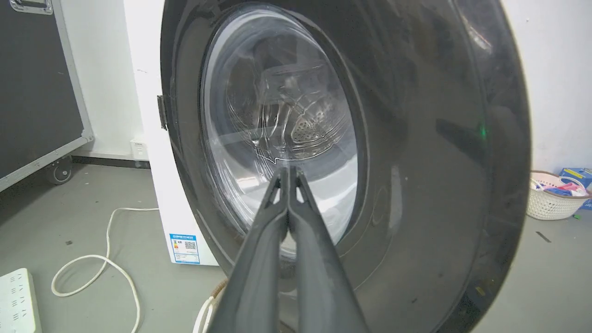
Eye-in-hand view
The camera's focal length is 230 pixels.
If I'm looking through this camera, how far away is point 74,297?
approx. 54.0 centimeters
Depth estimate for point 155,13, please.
approx. 36.1 centimeters
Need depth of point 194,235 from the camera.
approx. 57.4 centimeters
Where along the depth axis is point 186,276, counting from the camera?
approx. 62.3 centimeters
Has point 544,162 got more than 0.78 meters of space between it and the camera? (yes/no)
yes
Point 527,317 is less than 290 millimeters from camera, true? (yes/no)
no
